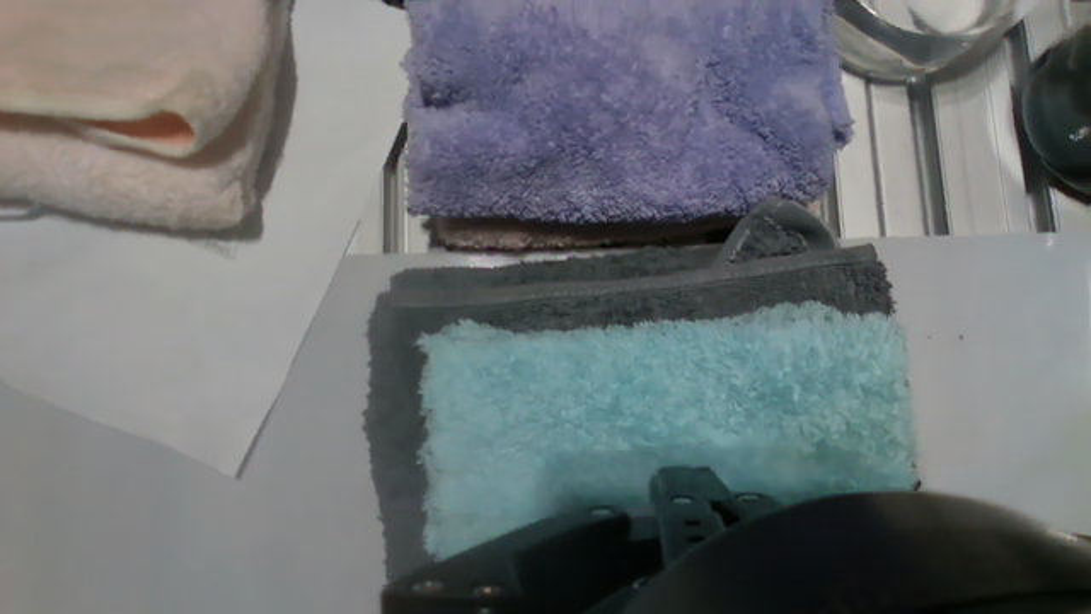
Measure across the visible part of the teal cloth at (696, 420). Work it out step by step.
True size ≈ 14.2 cm
Edges: (426, 441), (908, 404)
Apparent size = √((908 - 426)² + (441 - 404)²) = 483 px
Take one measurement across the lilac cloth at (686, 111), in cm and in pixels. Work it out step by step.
True size ≈ 15.6 cm
Edges: (406, 111), (848, 111)
Apparent size = 848 - 406 = 442 px
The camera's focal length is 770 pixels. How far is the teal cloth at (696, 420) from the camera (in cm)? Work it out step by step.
Distance = focal length × true size / apparent size = 770 × 14.2 / 483 = 22.6 cm
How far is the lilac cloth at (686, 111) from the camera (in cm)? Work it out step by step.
Distance = focal length × true size / apparent size = 770 × 15.6 / 442 = 27.2 cm
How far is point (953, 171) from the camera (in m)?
0.330
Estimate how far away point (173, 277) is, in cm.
32.3
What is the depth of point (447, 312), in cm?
25.9
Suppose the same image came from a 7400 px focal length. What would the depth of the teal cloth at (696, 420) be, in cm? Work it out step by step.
Distance = focal length × true size / apparent size = 7400 × 14.2 / 483 = 217.6 cm
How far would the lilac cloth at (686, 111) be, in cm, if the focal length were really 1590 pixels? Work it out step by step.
Distance = focal length × true size / apparent size = 1590 × 15.6 / 442 = 56.1 cm
